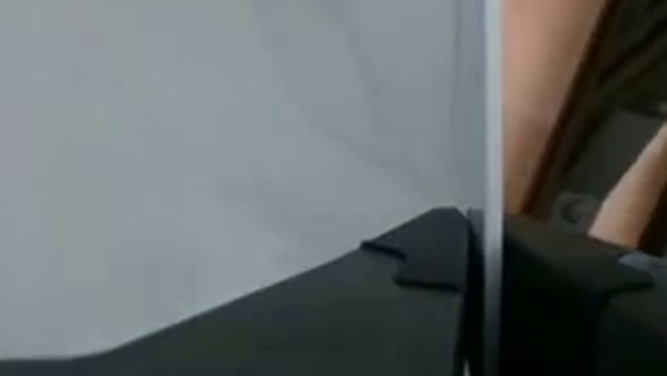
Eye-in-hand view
The camera's distance to pixel 578,202 comes out to 0.249 m.
Seen from the camera, pixel 652,177 lies at a depth of 0.252 m.
The depth of pixel 214,26 is 0.214 m.
